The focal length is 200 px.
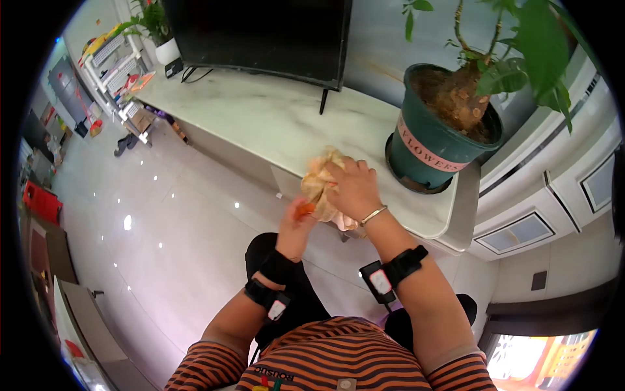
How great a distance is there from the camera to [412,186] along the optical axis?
41.3 centimetres

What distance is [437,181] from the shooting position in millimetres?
370

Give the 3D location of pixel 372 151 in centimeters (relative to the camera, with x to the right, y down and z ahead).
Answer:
(11.8, -10.2, 45.8)

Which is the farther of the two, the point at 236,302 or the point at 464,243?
the point at 464,243

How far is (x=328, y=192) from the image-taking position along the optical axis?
385 millimetres

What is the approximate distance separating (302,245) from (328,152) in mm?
198

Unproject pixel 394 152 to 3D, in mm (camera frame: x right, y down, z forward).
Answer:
(154, -91, 404)

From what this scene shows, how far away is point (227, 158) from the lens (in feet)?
2.362

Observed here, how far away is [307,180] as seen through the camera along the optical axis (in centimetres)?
41.8

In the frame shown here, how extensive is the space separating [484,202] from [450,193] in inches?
8.91

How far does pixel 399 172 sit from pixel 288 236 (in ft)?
0.887

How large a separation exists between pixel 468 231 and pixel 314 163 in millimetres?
429

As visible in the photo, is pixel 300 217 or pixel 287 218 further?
pixel 300 217

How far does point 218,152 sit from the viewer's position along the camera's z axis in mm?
719

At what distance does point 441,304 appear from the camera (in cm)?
21.7

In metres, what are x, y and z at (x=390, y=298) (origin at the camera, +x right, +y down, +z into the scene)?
(0.102, 0.156, 0.260)

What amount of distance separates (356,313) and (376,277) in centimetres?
56.7

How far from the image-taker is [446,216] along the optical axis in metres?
0.395

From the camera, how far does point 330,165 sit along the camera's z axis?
0.394 meters

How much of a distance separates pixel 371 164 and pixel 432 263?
0.831 feet
